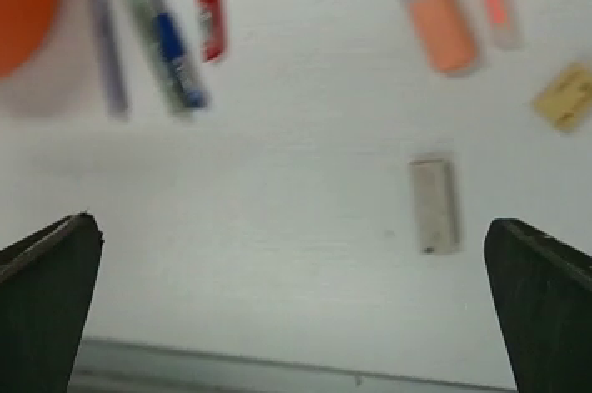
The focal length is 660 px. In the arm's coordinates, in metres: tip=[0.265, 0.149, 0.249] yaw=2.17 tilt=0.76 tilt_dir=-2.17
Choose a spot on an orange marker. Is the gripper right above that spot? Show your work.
Orange marker: at (439, 22)
Going straight down, the gripper lands at: (434, 111)
Offset right in the image ≈ 0.004 m
Offset up in the image ≈ 0.050 m
Image right, in the arm's axes = (cos(yaw), sin(yaw)) = (cos(2.17), sin(2.17)) = (-0.564, 0.826)
Image up, in the arm's axes = (-sin(yaw), cos(yaw)) = (-0.826, -0.564)
Move = offset right × image right + offset up × image up = 0.004 × (-0.564, 0.826) + 0.050 × (-0.826, -0.564) = (-0.044, -0.025) m
Goal = tip + move = (0.265, 0.149) + (-0.044, -0.025) = (0.221, 0.124) m
Length of the move = √((-0.044)² + (-0.025)²) = 0.051 m
Lined up (within 0.02 m)? 0.051 ≥ 0.02, so no
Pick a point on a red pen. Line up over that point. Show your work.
Red pen: at (214, 25)
Going straight down, the gripper lands at: (434, 111)
Offset right in the image ≈ -0.136 m
Offset up in the image ≈ 0.049 m
Image right, in the arm's axes = (cos(yaw), sin(yaw)) = (cos(2.17), sin(2.17)) = (-0.564, 0.826)
Image up, in the arm's axes = (-sin(yaw), cos(yaw)) = (-0.826, -0.564)
Move = offset right × image right + offset up × image up = -0.136 × (-0.564, 0.826) + 0.049 × (-0.826, -0.564) = (0.036, -0.140) m
Goal = tip + move = (0.265, 0.149) + (0.036, -0.140) = (0.301, 0.009) m
Length of the move = √(0.036² + (-0.140)²) = 0.145 m
Lined up before moving (within 0.02 m)? 0.145 ≥ 0.02, so no
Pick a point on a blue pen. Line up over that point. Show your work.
Blue pen: at (172, 50)
Going straight down, the gripper lands at: (434, 111)
Offset right in the image ≈ -0.164 m
Offset up in the image ≈ 0.035 m
Image right, in the arm's axes = (cos(yaw), sin(yaw)) = (cos(2.17), sin(2.17)) = (-0.564, 0.826)
Image up, in the arm's axes = (-sin(yaw), cos(yaw)) = (-0.826, -0.564)
Move = offset right × image right + offset up × image up = -0.164 × (-0.564, 0.826) + 0.035 × (-0.826, -0.564) = (0.064, -0.155) m
Goal = tip + move = (0.265, 0.149) + (0.064, -0.155) = (0.329, -0.006) m
Length of the move = √(0.064² + (-0.155)²) = 0.168 m
Lined up before moving (within 0.02 m)? 0.168 ≥ 0.02, so no
